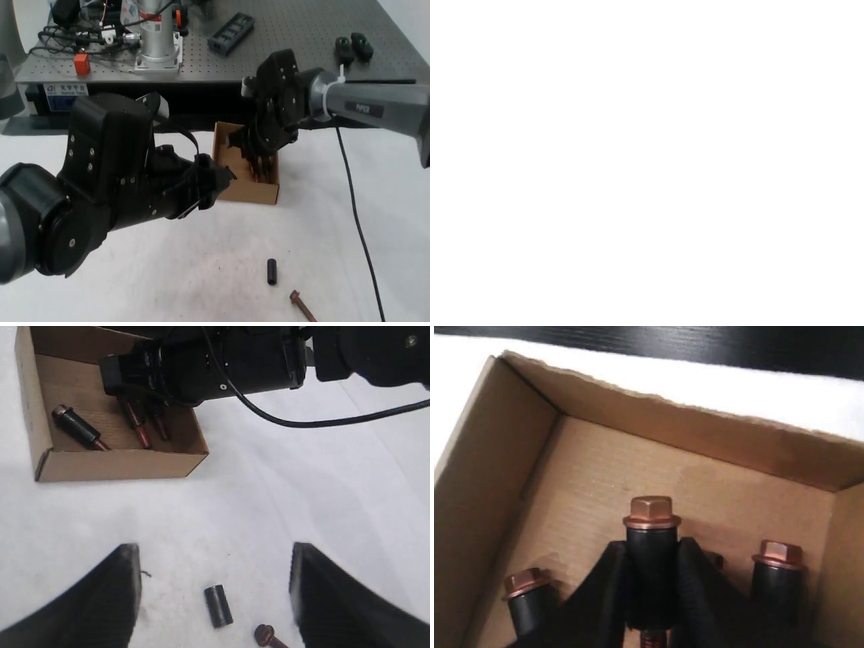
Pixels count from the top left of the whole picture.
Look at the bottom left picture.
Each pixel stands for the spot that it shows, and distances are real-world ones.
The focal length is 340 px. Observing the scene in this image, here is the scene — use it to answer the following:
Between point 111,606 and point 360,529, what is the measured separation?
0.455m

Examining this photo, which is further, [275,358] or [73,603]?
[275,358]

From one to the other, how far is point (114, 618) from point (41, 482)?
0.226 metres

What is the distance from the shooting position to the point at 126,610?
4.08 inches

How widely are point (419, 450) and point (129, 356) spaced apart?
56.2 centimetres

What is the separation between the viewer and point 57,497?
0.934 ft

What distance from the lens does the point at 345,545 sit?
0.451 meters

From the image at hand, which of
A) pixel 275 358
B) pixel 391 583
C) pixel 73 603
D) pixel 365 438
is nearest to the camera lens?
pixel 73 603

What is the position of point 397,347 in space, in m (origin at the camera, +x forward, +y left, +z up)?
(0.202, -0.108, 0.083)

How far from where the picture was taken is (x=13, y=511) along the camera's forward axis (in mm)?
261

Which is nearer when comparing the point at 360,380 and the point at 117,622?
the point at 117,622

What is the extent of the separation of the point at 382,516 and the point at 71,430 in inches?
17.72

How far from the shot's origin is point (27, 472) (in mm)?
281

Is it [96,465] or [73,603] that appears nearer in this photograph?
[73,603]

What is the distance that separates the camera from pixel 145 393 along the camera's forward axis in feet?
1.058

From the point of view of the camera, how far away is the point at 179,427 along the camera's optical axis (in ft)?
1.190

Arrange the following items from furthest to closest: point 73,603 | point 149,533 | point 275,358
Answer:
1. point 149,533
2. point 275,358
3. point 73,603

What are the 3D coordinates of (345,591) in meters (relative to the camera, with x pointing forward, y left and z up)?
(0.086, -0.032, -0.026)

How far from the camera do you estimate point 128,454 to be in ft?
0.939

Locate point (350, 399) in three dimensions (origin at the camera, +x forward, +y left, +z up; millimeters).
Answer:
(676, -267, 172)

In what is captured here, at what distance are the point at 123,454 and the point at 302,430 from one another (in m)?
0.334

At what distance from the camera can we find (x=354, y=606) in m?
0.080

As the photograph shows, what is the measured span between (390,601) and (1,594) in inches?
16.69
